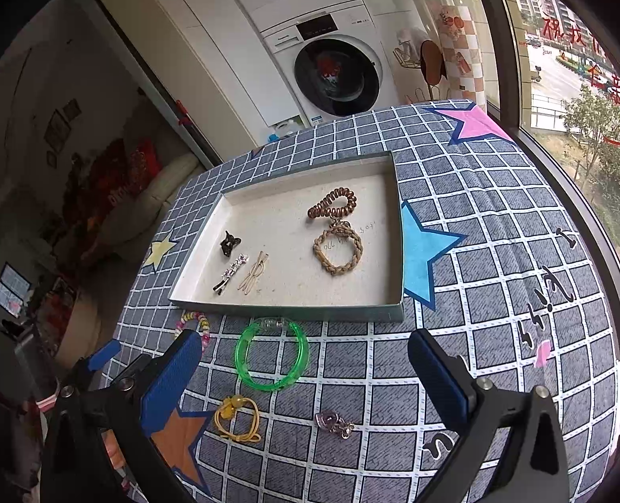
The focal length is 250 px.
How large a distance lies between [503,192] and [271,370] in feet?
1.065

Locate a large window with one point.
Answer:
[569,70]

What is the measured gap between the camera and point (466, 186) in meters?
0.243

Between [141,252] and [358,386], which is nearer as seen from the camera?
[358,386]

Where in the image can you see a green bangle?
(273, 356)

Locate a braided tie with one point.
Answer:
[338, 251]

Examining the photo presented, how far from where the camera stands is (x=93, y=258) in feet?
6.444

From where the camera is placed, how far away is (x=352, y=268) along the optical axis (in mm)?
241

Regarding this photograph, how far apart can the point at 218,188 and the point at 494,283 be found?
20.77 inches

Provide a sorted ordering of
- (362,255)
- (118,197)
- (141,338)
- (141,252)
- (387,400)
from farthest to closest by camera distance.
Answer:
(118,197), (141,252), (141,338), (362,255), (387,400)

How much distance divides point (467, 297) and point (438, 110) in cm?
38.4

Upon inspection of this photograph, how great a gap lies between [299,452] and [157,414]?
0.155 metres

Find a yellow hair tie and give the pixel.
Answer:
[237, 420]

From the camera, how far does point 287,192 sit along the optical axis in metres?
0.373

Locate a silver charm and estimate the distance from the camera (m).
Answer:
(332, 424), 0.158 m

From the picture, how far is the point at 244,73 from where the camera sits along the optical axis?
1144mm

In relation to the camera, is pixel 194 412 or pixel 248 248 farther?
pixel 248 248

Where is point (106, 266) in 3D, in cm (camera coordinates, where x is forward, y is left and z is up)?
(201.7, 225.0, -14.2)

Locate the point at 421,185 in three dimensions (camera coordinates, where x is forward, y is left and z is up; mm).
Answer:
(276, -139, 84)

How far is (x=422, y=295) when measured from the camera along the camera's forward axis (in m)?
0.199

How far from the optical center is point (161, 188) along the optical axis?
3.537 feet

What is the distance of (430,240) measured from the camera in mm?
228
